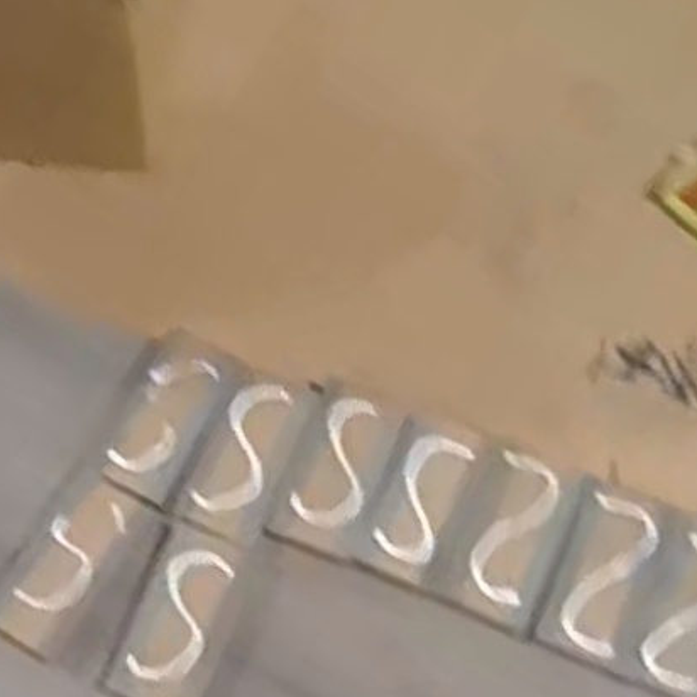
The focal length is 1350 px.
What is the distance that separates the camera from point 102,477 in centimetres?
59.6

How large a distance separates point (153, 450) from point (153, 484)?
17 mm

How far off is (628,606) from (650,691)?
0.04 metres

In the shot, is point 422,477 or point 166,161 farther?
point 166,161

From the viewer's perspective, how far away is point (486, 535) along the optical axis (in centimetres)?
59.5

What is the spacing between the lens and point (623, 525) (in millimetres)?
600

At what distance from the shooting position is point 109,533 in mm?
589

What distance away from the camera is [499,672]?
576 millimetres

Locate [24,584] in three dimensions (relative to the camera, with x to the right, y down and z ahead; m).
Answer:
(-0.141, 0.103, 0.579)

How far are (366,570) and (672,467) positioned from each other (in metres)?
0.15

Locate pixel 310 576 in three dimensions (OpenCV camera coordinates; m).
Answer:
(-0.017, 0.100, 0.588)

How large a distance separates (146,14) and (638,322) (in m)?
0.30

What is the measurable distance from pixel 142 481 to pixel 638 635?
0.737 feet

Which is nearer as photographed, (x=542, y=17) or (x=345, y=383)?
(x=345, y=383)

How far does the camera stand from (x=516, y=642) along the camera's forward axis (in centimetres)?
58.1

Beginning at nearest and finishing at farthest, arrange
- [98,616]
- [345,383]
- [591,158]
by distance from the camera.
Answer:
1. [98,616]
2. [345,383]
3. [591,158]

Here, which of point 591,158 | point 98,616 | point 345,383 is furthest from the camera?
point 591,158

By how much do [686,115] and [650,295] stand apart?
107 mm

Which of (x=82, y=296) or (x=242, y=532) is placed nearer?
(x=242, y=532)

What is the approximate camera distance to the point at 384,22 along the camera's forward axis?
741 millimetres

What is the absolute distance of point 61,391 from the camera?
27.99 inches

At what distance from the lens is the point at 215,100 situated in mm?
721

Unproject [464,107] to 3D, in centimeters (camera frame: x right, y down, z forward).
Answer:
(6.0, -12.6, 72.4)
